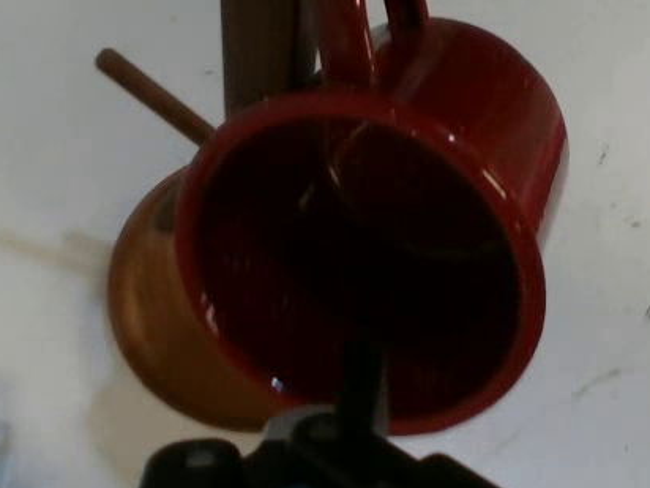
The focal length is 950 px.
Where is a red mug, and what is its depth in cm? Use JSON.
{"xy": [373, 206], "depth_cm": 31.2}
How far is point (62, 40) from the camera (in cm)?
55.2
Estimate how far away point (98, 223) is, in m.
0.505
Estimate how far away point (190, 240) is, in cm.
25.8
